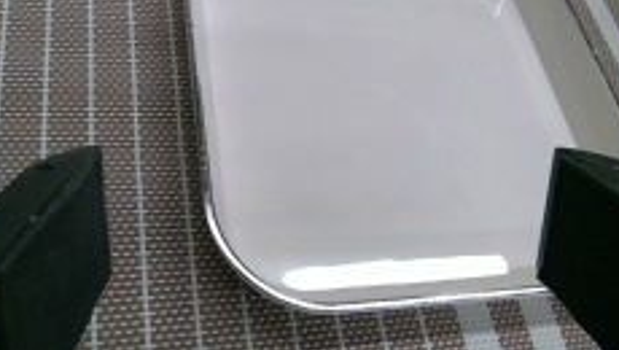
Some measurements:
The image puts the white tray seen at <378, 109> at a depth of 20.0 cm.
From the camera, point <434, 47> is more distant than point <30, 211> by 15.0 cm.
The camera is separated from point <243, 294> by 15.6 cm.
As far as I can tell, the mat seen at <39, 28> is 17.2 cm from the camera.
The additional distance from the camera to point <501, 25>, beyond point <187, 294>, is 8.9 cm.
Measured from the camera, the farther of point <601, 6> and point <318, 122> is point <601, 6>.
Going straight from the mat seen at <39, 28> to the white tray seen at <378, 109> covers 11.2 cm.
